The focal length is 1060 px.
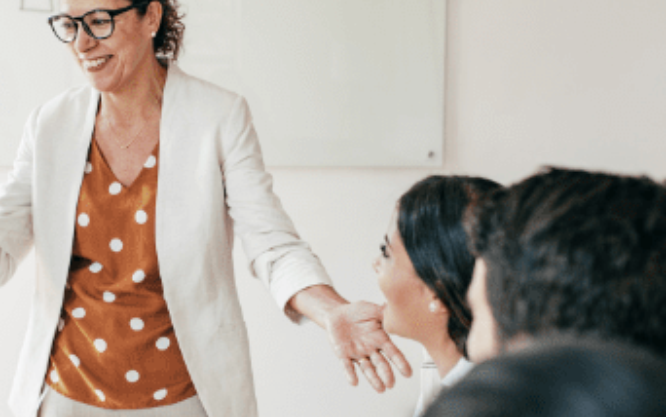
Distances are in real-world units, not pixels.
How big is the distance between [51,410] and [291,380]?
1456 millimetres

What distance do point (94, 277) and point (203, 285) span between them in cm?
24

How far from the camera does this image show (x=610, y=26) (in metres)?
3.57

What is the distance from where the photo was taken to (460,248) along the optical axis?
1647mm

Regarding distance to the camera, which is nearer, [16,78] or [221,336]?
[221,336]

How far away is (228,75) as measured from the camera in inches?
135

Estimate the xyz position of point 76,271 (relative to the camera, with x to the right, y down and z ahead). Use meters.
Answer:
(-0.54, 0.13, 2.20)

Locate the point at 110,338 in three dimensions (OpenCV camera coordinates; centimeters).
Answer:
(-46, 27, 215)

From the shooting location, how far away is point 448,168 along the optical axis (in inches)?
139

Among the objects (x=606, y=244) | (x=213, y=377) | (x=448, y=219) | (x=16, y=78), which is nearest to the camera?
(x=606, y=244)

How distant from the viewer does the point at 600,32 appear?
3.57 meters

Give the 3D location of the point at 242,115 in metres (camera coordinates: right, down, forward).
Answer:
(-0.19, -0.19, 2.23)

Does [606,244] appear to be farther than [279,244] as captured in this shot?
No

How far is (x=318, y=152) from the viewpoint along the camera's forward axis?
11.4 ft

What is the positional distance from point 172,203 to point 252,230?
18 cm

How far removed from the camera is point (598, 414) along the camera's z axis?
522mm

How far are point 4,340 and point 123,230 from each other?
151 centimetres

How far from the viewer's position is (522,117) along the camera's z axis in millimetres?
3555

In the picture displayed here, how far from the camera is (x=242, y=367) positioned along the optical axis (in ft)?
7.24

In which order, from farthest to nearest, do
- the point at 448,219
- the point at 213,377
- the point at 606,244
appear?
the point at 213,377
the point at 448,219
the point at 606,244

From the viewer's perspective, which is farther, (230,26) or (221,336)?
(230,26)

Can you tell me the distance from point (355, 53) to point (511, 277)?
2461mm

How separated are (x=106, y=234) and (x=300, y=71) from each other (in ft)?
4.63
